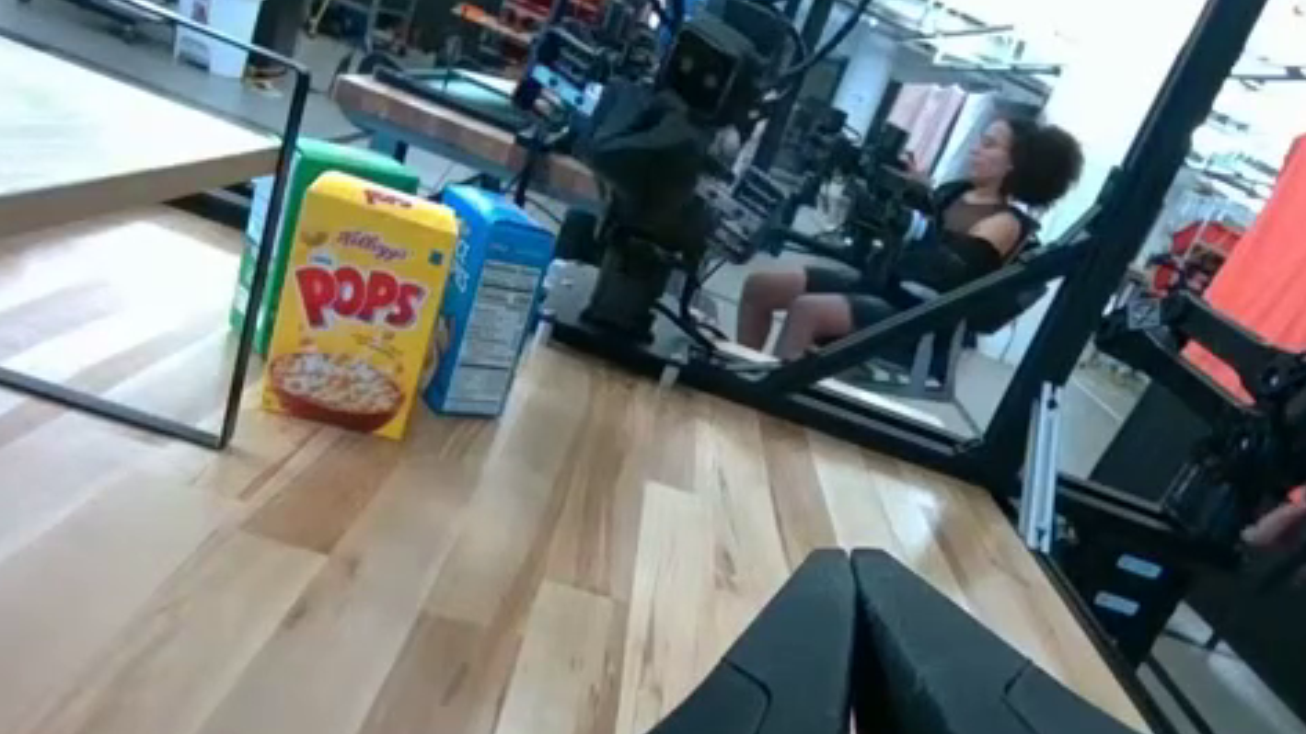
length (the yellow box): 126 millimetres
